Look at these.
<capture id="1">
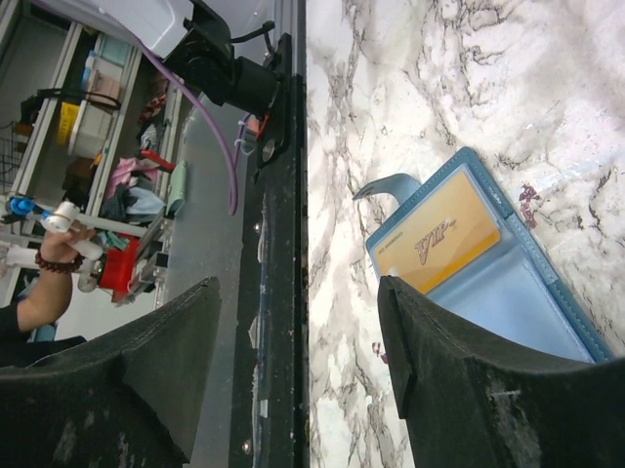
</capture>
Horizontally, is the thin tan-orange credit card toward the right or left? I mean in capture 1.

right

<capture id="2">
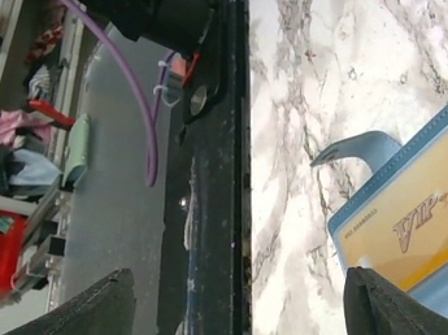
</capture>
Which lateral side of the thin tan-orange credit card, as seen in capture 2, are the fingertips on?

left

